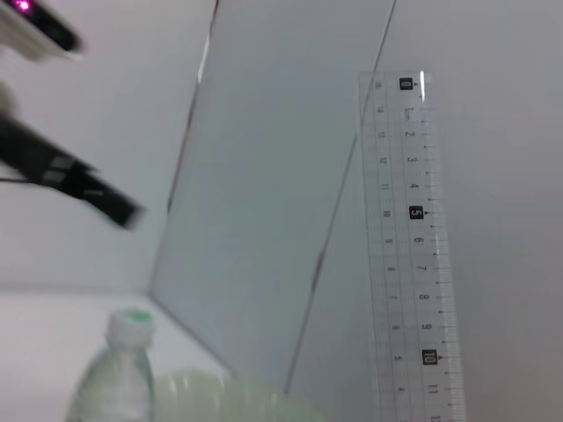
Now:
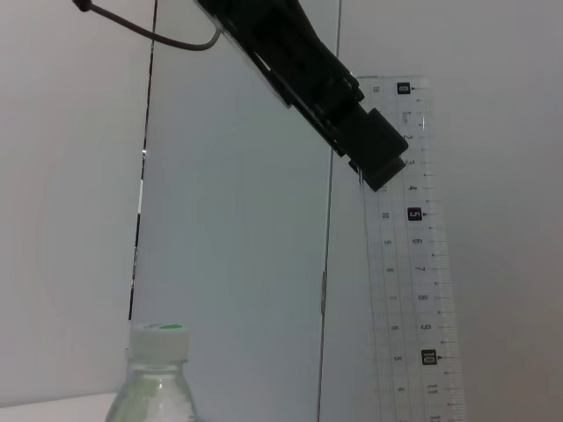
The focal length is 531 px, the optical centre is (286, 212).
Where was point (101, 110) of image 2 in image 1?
[160, 44]
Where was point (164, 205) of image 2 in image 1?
[203, 146]
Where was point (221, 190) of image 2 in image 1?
[252, 148]
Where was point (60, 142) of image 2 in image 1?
[118, 71]
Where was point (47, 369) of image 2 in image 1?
[83, 269]
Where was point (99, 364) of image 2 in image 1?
[128, 272]
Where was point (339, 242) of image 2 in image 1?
[339, 230]
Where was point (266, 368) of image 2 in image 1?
[258, 318]
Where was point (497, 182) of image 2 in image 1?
[483, 221]
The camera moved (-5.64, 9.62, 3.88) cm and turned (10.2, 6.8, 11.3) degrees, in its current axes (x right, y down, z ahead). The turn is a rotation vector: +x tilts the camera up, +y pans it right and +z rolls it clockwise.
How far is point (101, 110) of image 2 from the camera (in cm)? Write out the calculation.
Match in image 1: (160, 44)
Lens distortion: small
With the camera's turn undone = (160, 44) rotated by (-10.2, -6.8, -11.3) degrees = (75, 172)
Parallax in y = 172 - 110 = 62 px
Pixels from centre = 172 - 212 = -40 px
Depth = (focal length · move down - pixels from centre · move ahead) / parallax = (531 · 9.62 - (-40) · 3.88) / 62 = (5108.22 - (-155.2)) / 62 = 5263.42 / 62 = 84.9 cm
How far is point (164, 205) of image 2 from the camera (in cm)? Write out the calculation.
Match in image 1: (203, 146)
Lens distortion: small
With the camera's turn undone = (203, 146) rotated by (-10.2, -6.8, -11.3) degrees = (135, 264)
Parallax in y = 264 - 205 = 59 px
Pixels from centre = 264 - 212 = 52 px
Depth = (focal length · move down - pixels from centre · move ahead) / parallax = (531 · 9.62 - 52 · 3.88) / 59 = (5108.22 - 201.76) / 59 = 4906.46 / 59 = 83.2 cm
